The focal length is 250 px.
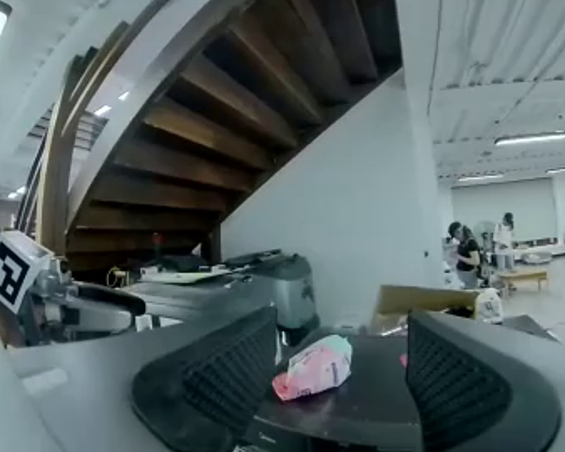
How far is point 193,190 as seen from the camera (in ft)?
6.206

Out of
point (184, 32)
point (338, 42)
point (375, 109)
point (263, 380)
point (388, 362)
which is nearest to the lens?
point (263, 380)

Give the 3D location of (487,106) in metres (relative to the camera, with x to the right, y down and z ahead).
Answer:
(2.244, -1.302, 2.017)

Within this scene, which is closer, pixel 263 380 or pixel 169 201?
pixel 263 380

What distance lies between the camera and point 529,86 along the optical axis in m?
1.514

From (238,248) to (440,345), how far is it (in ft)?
7.379

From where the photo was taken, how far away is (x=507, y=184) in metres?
3.553

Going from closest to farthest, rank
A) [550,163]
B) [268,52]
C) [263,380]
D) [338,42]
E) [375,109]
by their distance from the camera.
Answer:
[263,380], [268,52], [338,42], [375,109], [550,163]

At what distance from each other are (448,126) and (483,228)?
232.8 centimetres

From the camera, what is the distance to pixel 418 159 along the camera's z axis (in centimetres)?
164.2

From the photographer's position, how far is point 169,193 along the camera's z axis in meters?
1.716

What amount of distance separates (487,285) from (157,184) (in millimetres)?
3537

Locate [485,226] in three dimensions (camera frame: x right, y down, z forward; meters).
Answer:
(3.713, 0.129, 3.752)

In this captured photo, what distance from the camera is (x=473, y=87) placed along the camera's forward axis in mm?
1768

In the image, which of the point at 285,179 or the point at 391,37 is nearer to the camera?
the point at 391,37

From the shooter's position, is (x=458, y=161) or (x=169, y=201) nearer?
(x=169, y=201)

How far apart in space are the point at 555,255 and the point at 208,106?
6.413 m

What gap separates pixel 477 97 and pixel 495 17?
45.61 inches

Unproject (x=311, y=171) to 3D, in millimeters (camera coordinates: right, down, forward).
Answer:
(219, -419, 1919)

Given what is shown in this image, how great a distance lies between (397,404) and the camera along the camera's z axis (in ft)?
1.687

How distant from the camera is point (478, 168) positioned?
3571mm

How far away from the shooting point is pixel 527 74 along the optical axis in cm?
137.9

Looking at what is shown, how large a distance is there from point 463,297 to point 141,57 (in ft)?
6.647
